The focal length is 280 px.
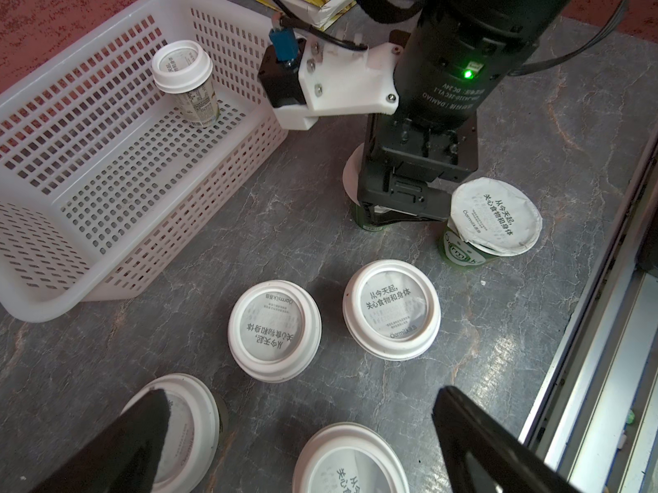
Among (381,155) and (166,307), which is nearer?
(381,155)

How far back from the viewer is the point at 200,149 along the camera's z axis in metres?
0.362

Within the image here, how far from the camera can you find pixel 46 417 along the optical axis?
242 millimetres

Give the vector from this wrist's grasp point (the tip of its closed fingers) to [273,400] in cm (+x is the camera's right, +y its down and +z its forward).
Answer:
(-4.3, 8.4, 15.9)

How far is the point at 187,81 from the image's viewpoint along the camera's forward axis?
0.308 metres

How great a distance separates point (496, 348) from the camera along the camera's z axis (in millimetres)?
276

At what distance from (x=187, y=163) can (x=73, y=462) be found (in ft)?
1.170

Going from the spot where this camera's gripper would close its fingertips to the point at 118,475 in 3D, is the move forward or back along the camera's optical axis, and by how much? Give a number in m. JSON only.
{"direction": "back", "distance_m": 0.028}

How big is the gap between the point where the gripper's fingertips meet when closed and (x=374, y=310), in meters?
0.129

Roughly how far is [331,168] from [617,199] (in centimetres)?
31.7

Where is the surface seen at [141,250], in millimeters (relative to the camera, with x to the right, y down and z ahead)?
(-168, 3, 231)

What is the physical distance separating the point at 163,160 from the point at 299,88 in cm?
26.8

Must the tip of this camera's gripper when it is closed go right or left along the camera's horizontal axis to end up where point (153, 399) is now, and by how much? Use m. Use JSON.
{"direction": "left", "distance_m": 0.046}

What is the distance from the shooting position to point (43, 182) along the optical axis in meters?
0.313

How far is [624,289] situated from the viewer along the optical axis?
30.1cm

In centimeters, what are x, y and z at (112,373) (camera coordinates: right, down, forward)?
(-21.8, 12.0, 25.9)

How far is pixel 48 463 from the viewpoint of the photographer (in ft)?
0.751

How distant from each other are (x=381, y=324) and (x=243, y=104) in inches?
13.63

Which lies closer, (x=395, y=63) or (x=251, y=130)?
(x=395, y=63)

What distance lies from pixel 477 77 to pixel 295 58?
0.108 m

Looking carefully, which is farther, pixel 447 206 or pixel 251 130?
pixel 251 130

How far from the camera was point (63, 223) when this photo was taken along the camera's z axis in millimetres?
316

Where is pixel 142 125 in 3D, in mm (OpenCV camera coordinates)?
(-271, -164, 374)

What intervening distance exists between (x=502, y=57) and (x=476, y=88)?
0.055 feet

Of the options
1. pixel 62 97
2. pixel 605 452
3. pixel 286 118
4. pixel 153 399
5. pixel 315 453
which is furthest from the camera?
pixel 62 97

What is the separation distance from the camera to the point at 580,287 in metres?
0.298

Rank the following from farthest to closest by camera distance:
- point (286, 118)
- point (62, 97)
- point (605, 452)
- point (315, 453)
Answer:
point (62, 97) > point (605, 452) > point (286, 118) > point (315, 453)
